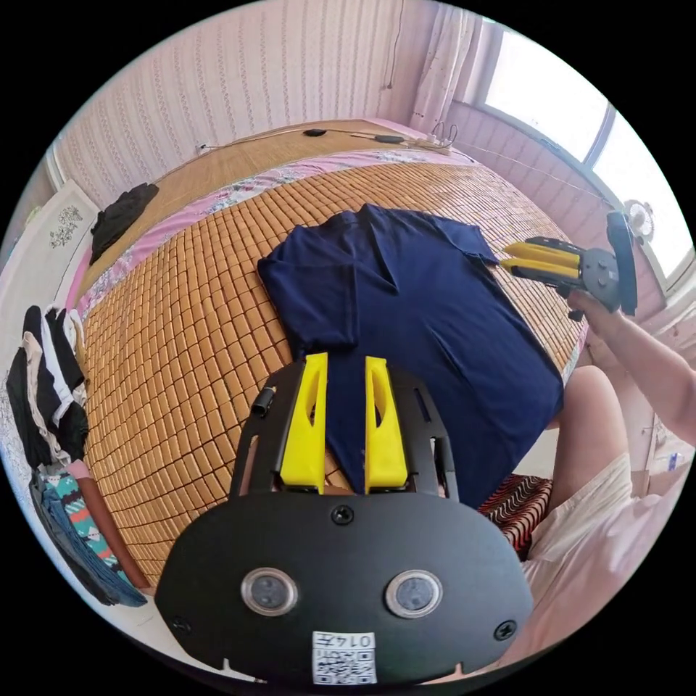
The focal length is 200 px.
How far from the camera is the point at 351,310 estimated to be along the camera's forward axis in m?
0.358

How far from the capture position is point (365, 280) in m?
0.385

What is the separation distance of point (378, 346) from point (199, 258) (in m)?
0.501

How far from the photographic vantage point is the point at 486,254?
44.5 centimetres

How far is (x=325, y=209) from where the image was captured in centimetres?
46.8

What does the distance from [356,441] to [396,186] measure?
75.4 cm

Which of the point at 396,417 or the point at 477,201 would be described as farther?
the point at 477,201

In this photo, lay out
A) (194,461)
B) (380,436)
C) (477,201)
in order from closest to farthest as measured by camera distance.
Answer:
(380,436), (194,461), (477,201)

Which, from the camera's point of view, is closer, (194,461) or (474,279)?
(194,461)

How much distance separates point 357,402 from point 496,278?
467 millimetres

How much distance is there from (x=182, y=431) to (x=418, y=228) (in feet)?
2.268

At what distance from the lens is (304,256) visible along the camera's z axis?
39.7 centimetres

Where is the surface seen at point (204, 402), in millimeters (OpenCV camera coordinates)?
(-258, 82, 293)

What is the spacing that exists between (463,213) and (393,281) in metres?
0.448

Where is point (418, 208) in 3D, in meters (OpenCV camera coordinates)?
(0.199, -0.441, 0.496)

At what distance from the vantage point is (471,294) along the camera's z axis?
0.393m

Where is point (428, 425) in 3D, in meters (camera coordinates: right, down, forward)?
(0.032, 0.029, 0.079)

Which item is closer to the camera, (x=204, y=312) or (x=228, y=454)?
(x=228, y=454)

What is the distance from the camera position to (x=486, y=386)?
0.326 m

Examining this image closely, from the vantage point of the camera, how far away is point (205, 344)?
1.074 ft

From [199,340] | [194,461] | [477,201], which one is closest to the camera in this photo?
[194,461]

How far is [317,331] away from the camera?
33.7cm

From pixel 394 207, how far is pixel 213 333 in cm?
56.4
